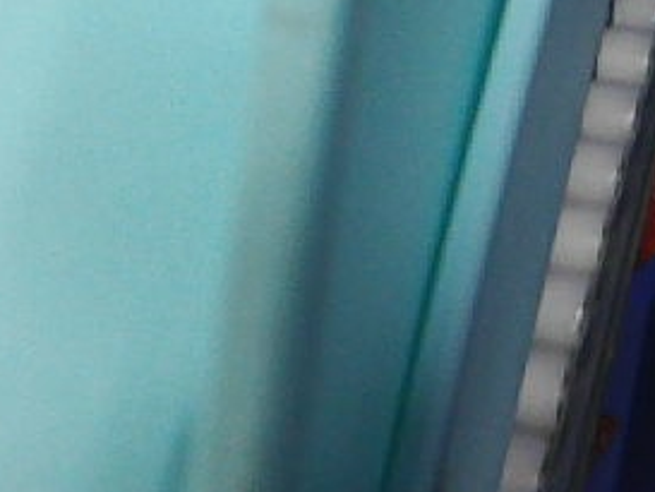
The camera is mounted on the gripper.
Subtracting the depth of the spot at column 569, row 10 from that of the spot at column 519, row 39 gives -2.5 cm.
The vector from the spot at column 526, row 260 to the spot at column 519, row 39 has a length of 4.8 cm.
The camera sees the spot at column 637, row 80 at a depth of 48.3 cm.
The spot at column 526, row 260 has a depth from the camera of 15.2 cm.
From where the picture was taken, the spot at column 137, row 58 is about 18.5 cm away.
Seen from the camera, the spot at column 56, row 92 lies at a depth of 18.7 cm.
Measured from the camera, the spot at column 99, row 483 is 19.0 cm away.
